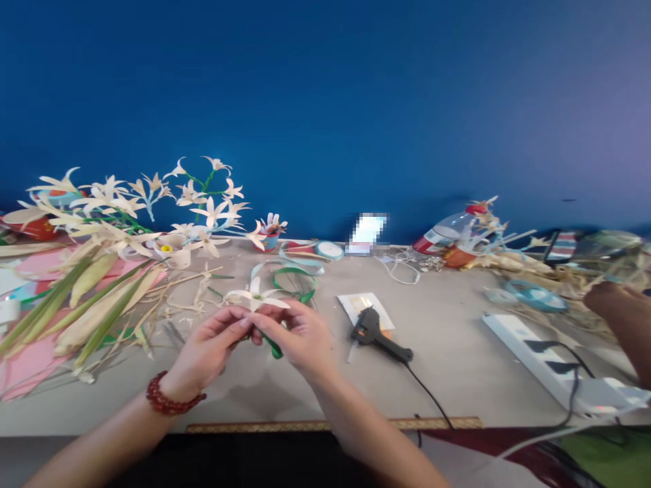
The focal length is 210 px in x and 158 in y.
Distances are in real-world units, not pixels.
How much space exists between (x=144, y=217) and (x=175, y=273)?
0.584ft

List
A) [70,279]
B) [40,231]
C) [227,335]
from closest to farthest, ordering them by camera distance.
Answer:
1. [227,335]
2. [70,279]
3. [40,231]

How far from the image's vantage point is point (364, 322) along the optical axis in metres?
0.459

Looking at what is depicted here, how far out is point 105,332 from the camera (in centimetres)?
25.7

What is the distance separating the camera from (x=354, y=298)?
51.1 centimetres

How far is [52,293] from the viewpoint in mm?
263

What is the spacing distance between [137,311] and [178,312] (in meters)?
0.078

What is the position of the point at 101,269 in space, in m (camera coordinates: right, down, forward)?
(-0.471, 0.077, 0.338)

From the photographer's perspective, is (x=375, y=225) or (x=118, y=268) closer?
(x=118, y=268)

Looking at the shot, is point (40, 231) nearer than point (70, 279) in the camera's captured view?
No

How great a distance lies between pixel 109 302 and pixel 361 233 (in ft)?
1.951

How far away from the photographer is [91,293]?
302 mm

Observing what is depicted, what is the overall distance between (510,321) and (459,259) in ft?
0.670

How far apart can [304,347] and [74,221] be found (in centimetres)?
33.4

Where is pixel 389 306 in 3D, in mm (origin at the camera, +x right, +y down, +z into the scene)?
(136, 189, 558)

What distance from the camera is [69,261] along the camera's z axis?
1.008 feet

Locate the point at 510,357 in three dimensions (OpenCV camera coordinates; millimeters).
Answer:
(336, 290, 541)

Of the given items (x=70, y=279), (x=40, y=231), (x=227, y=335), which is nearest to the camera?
(x=227, y=335)

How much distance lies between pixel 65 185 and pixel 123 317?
0.312 metres

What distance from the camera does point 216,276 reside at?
1.413 ft

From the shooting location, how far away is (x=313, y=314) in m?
0.255

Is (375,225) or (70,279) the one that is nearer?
(70,279)

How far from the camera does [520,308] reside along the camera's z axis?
679 millimetres
